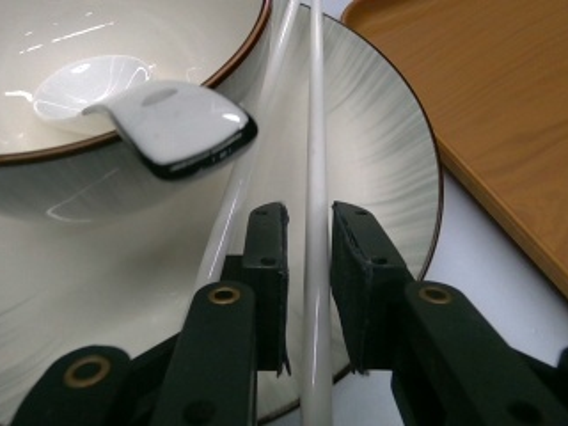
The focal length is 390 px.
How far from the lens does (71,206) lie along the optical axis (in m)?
0.09

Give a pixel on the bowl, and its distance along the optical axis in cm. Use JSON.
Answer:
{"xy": [0, 98], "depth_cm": 12.1}

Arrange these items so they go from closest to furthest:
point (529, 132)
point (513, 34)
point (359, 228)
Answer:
1. point (359, 228)
2. point (529, 132)
3. point (513, 34)

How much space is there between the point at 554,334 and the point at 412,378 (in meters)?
0.10

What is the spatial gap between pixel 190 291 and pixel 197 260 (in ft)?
0.04

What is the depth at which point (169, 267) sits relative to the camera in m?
0.13

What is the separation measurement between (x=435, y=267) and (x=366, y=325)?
0.257 feet

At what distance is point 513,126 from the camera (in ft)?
0.57

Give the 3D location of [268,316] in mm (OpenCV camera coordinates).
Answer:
(-3, 20, 75)

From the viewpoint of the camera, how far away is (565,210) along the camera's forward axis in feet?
0.51

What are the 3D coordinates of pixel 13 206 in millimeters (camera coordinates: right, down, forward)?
(-63, -1, 86)

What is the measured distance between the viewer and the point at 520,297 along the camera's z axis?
13.9 centimetres

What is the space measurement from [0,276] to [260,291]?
102mm

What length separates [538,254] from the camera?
5.37 inches

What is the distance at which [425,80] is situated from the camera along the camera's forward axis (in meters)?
0.18

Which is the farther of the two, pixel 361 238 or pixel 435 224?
pixel 435 224

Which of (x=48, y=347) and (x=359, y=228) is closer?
(x=359, y=228)

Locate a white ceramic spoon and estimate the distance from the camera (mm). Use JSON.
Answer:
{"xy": [178, 125], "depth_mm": 57}

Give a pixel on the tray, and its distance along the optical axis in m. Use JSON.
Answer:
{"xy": [533, 125], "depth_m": 0.175}

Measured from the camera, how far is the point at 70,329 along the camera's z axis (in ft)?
0.39

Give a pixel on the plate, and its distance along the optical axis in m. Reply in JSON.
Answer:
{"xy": [389, 160], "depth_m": 0.144}
